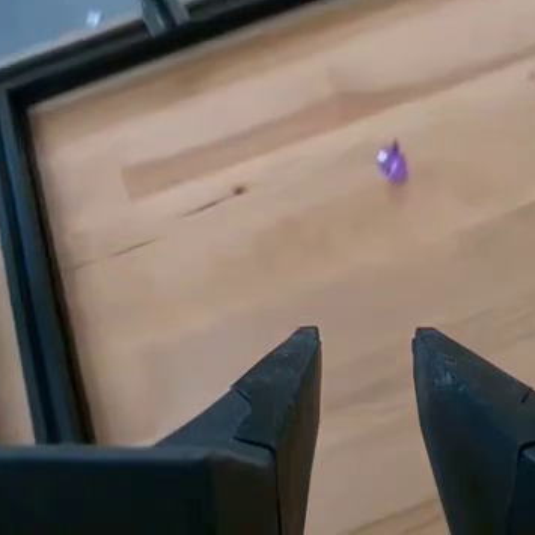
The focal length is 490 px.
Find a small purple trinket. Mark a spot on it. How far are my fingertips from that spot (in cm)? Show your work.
Where the fingertips would meet: at (372, 353), depth: about 11.0 cm
Small purple trinket: at (392, 163), depth: about 28.9 cm
Forward = object depth - fingertip depth = 28.9 - 11.0 = 17.9 cm
Right of the fingertips: about 2.9 cm
Down from the fingertips: about -8.1 cm
Total distance = sqrt(forward^2 + right^2 + down^2) = sqrt(17.9^2 + 2.9^2 + (-8.1)^2) = 19.9 cm
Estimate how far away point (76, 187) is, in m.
0.300
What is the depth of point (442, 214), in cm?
27.9
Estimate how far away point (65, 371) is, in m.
0.259
